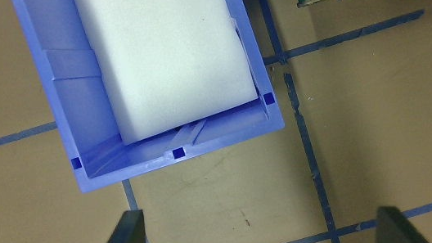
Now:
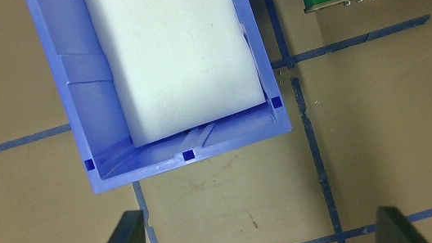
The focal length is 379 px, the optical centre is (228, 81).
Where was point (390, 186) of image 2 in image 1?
[384, 182]
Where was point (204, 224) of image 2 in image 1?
[196, 223]
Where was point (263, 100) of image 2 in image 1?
[255, 96]
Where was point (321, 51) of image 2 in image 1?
[315, 46]
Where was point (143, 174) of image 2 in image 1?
[132, 173]
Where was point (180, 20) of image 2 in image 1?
[170, 14]
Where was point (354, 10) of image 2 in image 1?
[348, 4]
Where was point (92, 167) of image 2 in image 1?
[78, 165]
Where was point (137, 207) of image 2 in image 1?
[128, 206]
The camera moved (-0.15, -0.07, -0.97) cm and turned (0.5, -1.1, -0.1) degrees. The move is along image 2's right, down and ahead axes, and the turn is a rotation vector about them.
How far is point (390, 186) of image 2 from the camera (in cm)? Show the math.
Match in image 1: (384, 182)
Lens distortion: small
With the camera's turn undone = (384, 182) rotated by (-0.5, 1.1, 0.1) degrees = (393, 187)
Shift in x = 393 - 390 = 3 px, too small to triangulate
Depth ~ 47.9 cm
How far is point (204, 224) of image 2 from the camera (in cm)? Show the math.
Match in image 1: (196, 223)
Lens distortion: small
With the camera's turn undone = (196, 223) rotated by (-0.5, 1.1, 0.1) degrees = (203, 227)
Shift in y = 227 - 224 = 3 px, too small to triangulate
Depth ~ 49.9 cm
